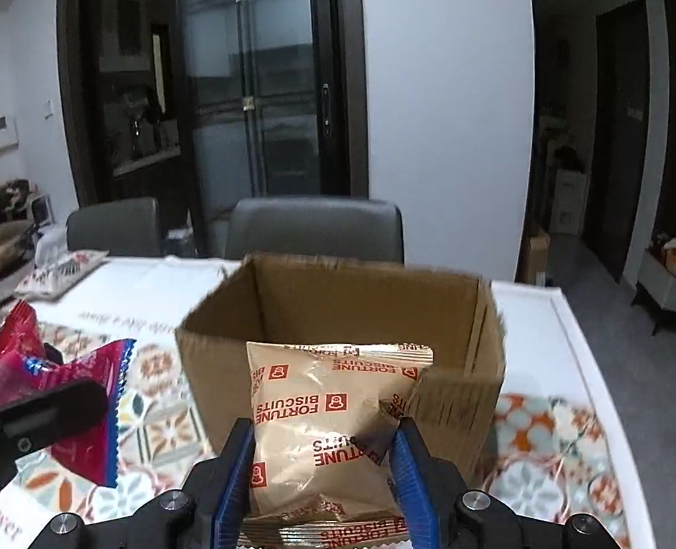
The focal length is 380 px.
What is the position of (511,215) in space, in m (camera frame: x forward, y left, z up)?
(1.324, -0.642, 0.232)

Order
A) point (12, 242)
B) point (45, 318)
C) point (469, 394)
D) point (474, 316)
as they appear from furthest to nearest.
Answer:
point (12, 242) → point (45, 318) → point (474, 316) → point (469, 394)

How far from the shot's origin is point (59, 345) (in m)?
0.512

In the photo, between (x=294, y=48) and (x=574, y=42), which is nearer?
(x=294, y=48)

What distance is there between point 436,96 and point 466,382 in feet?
4.079

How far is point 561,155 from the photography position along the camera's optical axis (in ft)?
10.058

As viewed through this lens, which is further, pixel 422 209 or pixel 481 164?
pixel 422 209

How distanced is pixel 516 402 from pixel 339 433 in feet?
1.209

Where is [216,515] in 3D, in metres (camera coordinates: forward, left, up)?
(0.063, 0.024, -0.048)

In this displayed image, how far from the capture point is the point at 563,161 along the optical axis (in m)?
3.060

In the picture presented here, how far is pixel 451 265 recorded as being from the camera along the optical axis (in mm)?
1467

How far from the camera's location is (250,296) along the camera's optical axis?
0.384 m

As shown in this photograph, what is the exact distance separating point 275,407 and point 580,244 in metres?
3.581

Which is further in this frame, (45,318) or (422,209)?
(422,209)

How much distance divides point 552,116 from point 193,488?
431.4cm

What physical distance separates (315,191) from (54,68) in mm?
1611

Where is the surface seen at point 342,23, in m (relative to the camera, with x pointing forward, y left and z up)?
(1.174, -0.025, 0.910)

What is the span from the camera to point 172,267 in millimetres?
770

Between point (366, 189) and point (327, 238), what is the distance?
0.720 meters

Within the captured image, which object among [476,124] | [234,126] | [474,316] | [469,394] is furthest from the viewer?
[234,126]

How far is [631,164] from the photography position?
2082 millimetres

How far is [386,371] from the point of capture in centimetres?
11.1

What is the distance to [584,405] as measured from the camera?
367 mm
